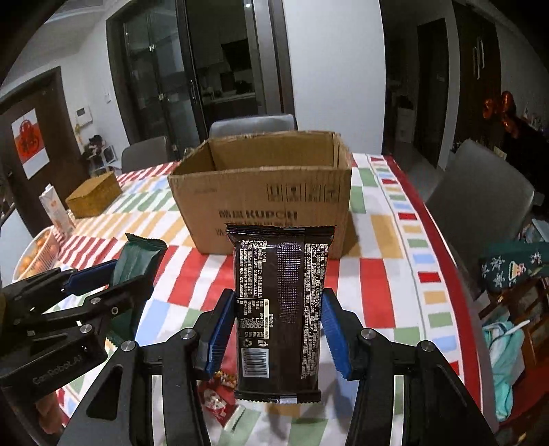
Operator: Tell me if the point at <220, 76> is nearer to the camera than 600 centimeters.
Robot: Yes
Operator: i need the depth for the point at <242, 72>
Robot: 272.5 centimeters
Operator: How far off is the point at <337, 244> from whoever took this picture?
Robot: 28.5 centimeters
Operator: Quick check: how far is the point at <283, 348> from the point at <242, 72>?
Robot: 388.7 centimeters
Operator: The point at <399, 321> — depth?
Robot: 22.1 centimeters
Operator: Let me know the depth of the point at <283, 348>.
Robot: 11.3 centimeters
